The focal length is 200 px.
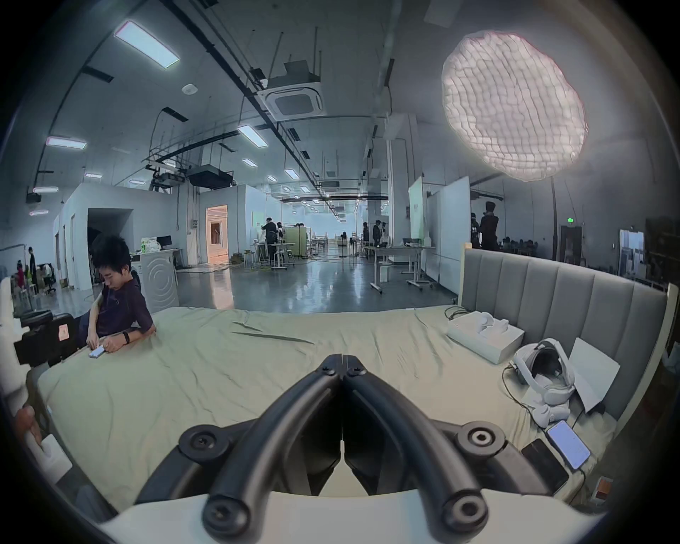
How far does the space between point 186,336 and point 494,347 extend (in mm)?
1260

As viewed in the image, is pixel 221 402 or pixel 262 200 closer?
pixel 221 402

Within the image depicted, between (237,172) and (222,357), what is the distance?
26.399ft

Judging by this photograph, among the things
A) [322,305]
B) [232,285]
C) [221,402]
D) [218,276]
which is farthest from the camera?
[218,276]

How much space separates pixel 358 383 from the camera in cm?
7.7

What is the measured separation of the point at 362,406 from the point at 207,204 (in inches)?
338.88

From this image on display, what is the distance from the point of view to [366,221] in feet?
22.754

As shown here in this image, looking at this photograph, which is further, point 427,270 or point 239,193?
point 239,193

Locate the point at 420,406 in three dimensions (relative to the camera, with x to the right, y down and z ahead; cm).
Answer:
(20.9, 34.4, 41.8)

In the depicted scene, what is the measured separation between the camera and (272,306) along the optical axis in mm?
2689

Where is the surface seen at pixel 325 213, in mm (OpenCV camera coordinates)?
(-520, -2124, 7067)

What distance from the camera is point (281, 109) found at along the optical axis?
8.880ft

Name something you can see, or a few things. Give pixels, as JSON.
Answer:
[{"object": "grey headboard", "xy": [569, 302]}, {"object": "headset", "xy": [545, 370]}]

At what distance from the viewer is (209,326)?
861 mm

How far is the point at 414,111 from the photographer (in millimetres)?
4668

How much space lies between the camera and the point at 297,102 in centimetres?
257.6

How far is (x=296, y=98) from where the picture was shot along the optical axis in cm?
245.3

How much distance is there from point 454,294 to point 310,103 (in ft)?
13.233
